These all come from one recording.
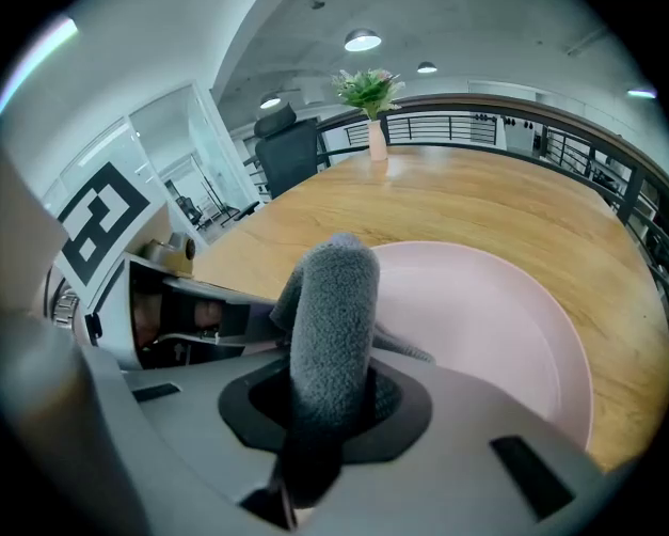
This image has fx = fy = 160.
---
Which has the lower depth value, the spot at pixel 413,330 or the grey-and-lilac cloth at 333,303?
the grey-and-lilac cloth at 333,303

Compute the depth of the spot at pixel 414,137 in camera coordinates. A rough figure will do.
363 cm

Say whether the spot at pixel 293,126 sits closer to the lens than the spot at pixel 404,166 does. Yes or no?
no

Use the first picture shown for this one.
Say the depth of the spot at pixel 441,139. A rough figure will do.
325 cm

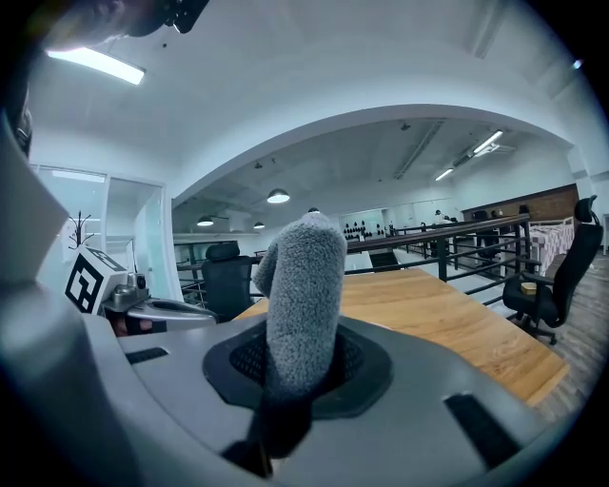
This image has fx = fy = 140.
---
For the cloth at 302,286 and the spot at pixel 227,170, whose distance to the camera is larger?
the spot at pixel 227,170

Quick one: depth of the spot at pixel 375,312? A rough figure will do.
49 cm

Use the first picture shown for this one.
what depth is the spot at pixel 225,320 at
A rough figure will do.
8 cm

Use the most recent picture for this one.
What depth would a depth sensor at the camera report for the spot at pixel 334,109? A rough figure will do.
108 cm

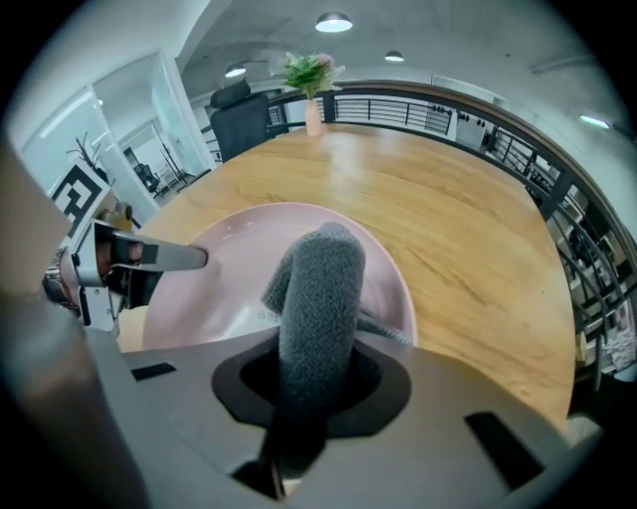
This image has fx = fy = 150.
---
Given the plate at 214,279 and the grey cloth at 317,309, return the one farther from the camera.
the plate

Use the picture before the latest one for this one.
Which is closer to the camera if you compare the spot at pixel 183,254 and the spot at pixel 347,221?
the spot at pixel 183,254

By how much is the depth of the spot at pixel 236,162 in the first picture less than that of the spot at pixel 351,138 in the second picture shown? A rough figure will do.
104 cm

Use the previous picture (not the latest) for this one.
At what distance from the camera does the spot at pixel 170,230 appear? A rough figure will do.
184 cm

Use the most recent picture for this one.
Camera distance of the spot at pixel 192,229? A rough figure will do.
23 cm

